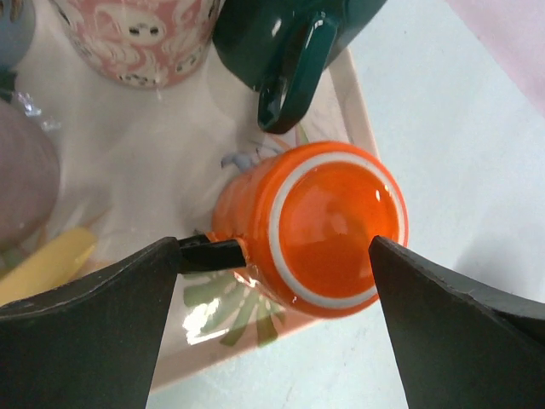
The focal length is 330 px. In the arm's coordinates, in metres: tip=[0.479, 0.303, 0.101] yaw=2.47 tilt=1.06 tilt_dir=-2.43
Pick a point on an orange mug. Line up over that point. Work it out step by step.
Orange mug: at (303, 215)
Spot straight below the gripper: (273, 244)
Offset right in the image ≈ 0.011 m
Offset up in the image ≈ 0.012 m
Image right, in the arm's axes = (cos(yaw), sin(yaw)) = (cos(2.47), sin(2.47)) = (-0.783, 0.622)
Image up, in the arm's axes = (-sin(yaw), cos(yaw)) = (-0.622, -0.783)
Move = offset right × image right + offset up × image up = 0.011 × (-0.783, 0.622) + 0.012 × (-0.622, -0.783) = (-0.016, -0.003) m
New position = tip + move = (0.479, 0.303) + (-0.016, -0.003) = (0.463, 0.300) m
Distance to move = √((-0.016)² + (-0.003)²) = 0.016 m
Lined up before moving (within 0.02 m)? 0.016 < 0.02, so yes
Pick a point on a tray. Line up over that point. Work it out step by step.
Tray: at (150, 158)
Spot straight below the gripper: (273, 244)
Offset right in the image ≈ -0.059 m
Offset up in the image ≈ 0.054 m
Image right, in the arm's axes = (cos(yaw), sin(yaw)) = (cos(2.47), sin(2.47)) = (-0.783, 0.622)
Image up, in the arm's axes = (-sin(yaw), cos(yaw)) = (-0.622, -0.783)
Move = offset right × image right + offset up × image up = -0.059 × (-0.783, 0.622) + 0.054 × (-0.622, -0.783) = (0.013, -0.079) m
New position = tip + move = (0.479, 0.303) + (0.013, -0.079) = (0.492, 0.224) m
Distance to move = √(0.013² + (-0.079)²) = 0.080 m
Lined up before moving (within 0.02 m)? 0.080 ≥ 0.02, so no
